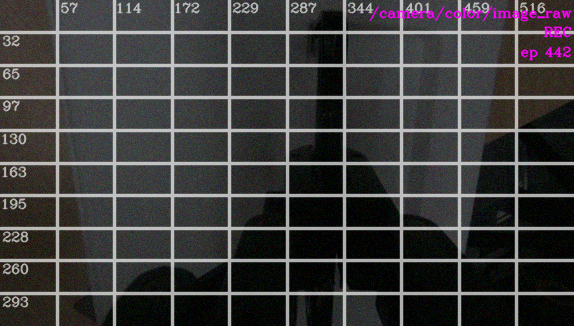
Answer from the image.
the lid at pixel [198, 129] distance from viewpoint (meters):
0.19
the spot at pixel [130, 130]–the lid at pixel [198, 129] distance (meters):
0.04
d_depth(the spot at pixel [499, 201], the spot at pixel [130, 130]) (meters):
1.08
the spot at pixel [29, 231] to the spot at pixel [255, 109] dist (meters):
0.15
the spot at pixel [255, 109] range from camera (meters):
0.19
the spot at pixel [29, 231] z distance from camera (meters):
0.19
